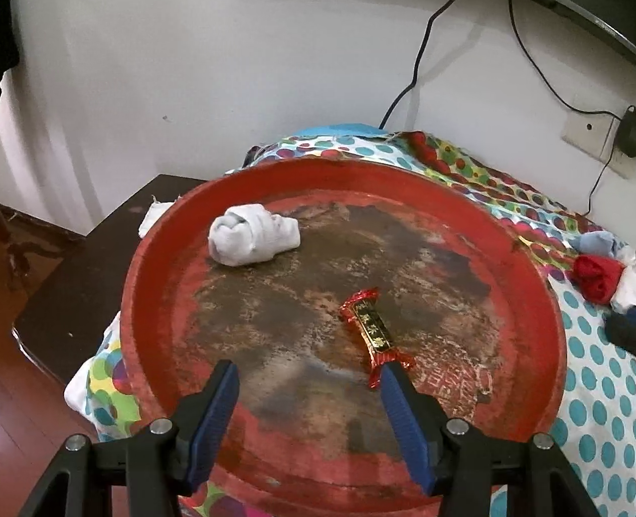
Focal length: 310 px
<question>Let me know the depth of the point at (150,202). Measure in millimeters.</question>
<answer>Looks like 564 mm.</answer>
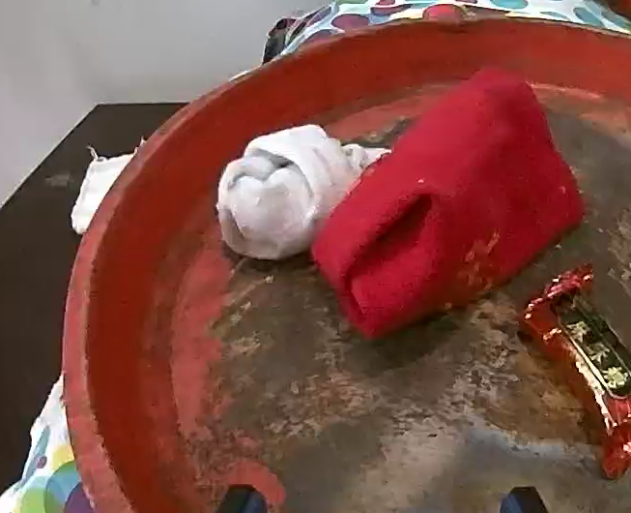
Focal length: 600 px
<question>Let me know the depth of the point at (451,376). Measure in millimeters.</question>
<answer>Looks like 183 mm.</answer>
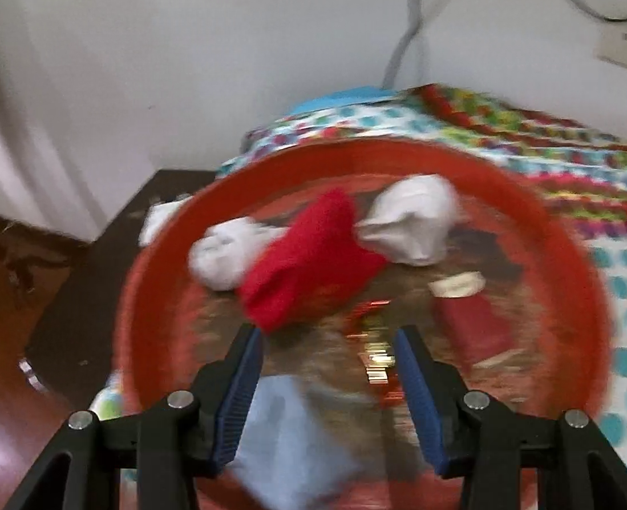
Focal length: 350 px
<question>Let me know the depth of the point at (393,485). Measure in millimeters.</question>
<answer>Looks like 154 mm.</answer>
